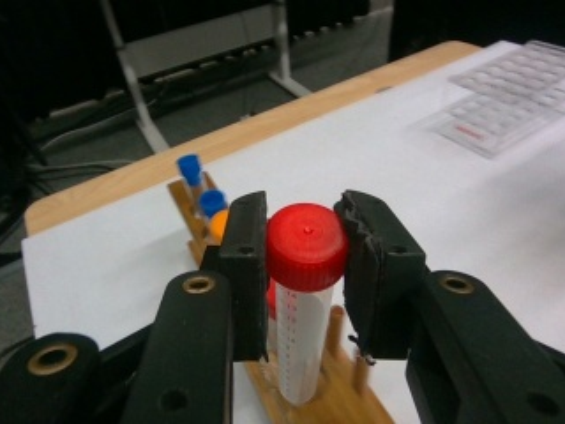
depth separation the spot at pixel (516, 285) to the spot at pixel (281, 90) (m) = 1.636
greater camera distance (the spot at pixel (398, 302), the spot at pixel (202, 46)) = spot at pixel (202, 46)
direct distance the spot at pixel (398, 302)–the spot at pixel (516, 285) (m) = 0.301
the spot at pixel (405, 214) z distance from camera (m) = 0.390
